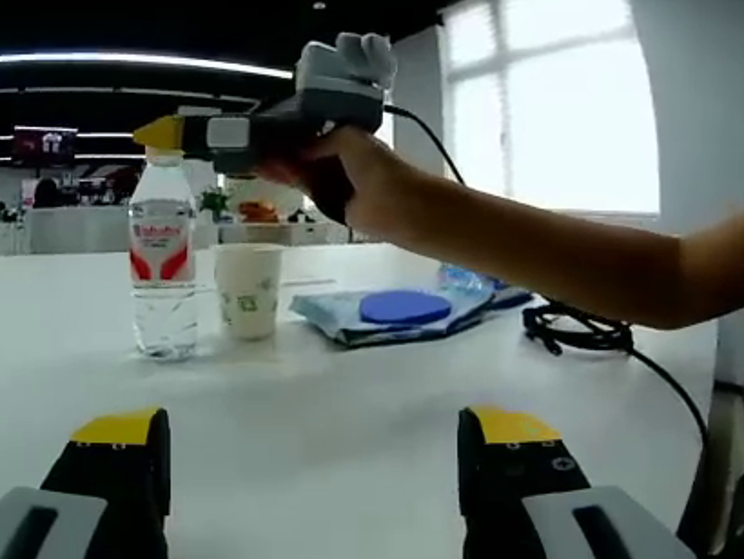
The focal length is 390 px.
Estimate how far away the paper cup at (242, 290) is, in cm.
37.1
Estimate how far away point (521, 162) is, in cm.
253.3
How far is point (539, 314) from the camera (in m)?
0.380
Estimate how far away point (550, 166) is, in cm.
231.3
